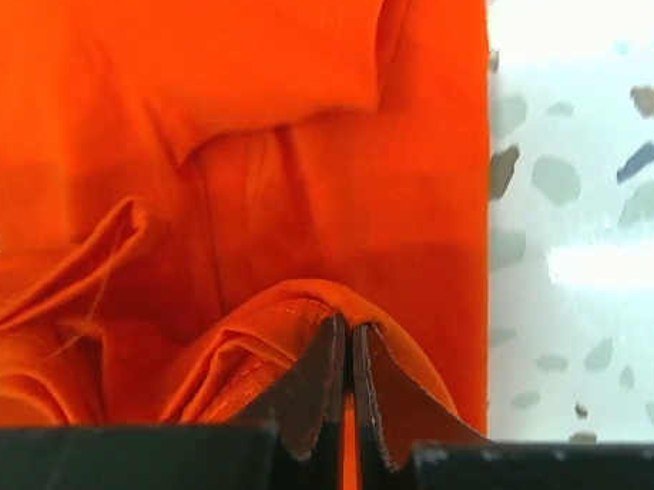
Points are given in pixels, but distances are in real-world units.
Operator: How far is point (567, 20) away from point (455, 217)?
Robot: Roughly 7.2 centimeters in a straight line.
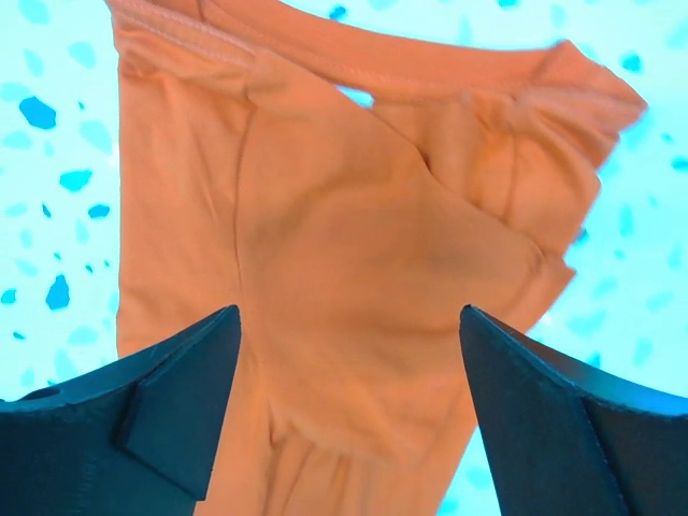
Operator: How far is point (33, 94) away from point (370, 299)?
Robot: Roughly 20.9 centimeters in a straight line.
